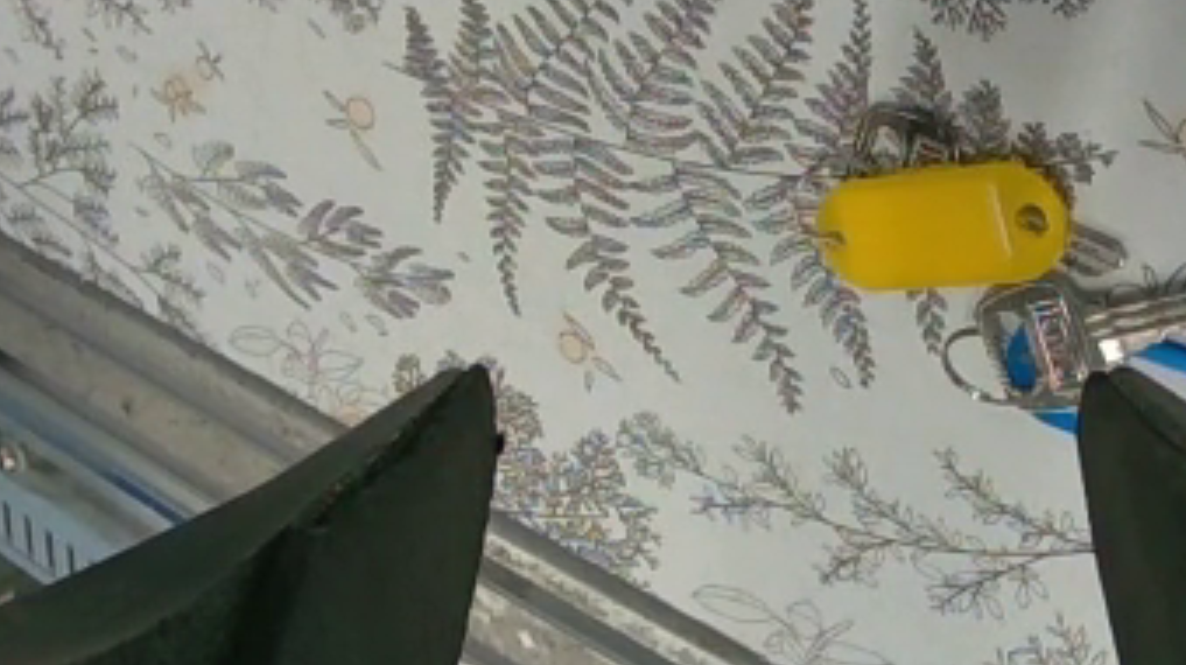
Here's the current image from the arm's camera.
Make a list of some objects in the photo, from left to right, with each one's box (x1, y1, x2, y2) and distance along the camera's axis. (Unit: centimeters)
yellow key tag: [815, 161, 1071, 290]; 23.9 cm
silver key: [1064, 217, 1130, 280]; 23.7 cm

